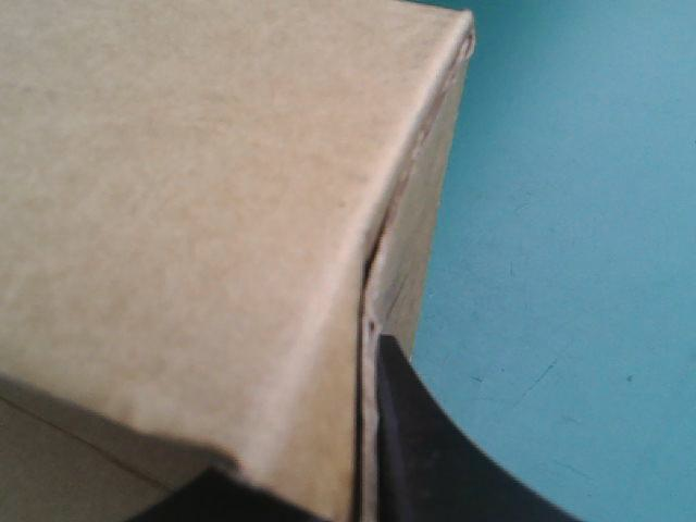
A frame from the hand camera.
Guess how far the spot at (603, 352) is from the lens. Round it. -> 27 centimetres
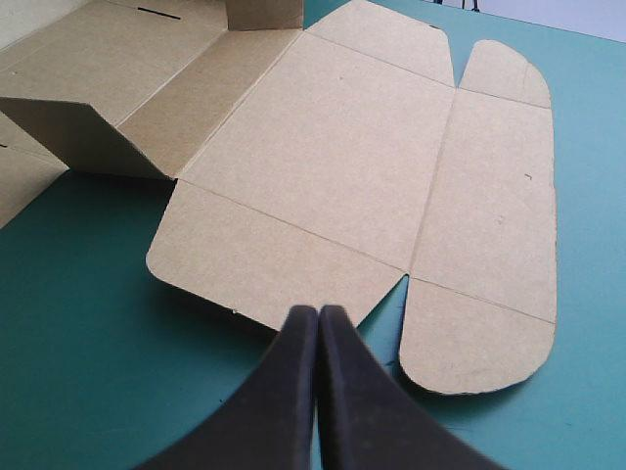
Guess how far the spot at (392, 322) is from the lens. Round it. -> 31 centimetres
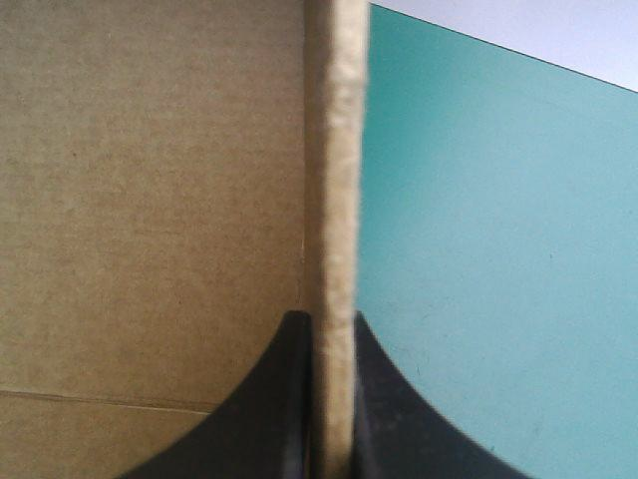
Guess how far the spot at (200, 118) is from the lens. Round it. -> 17 centimetres
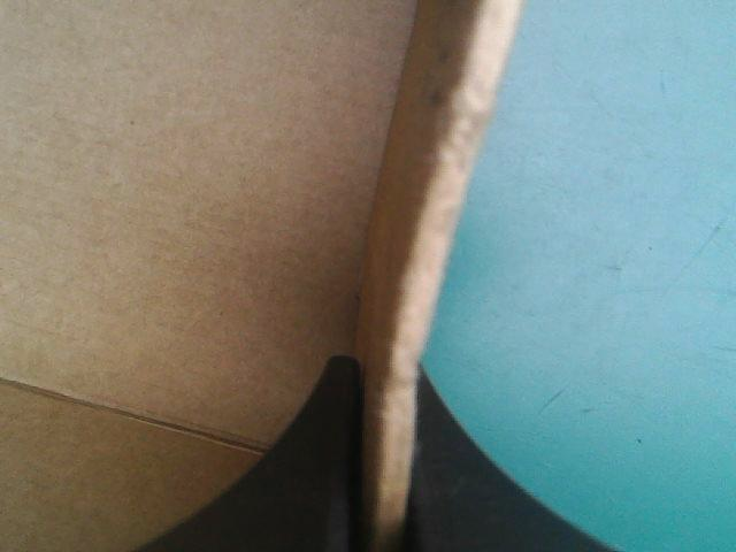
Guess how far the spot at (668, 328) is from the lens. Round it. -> 21 centimetres
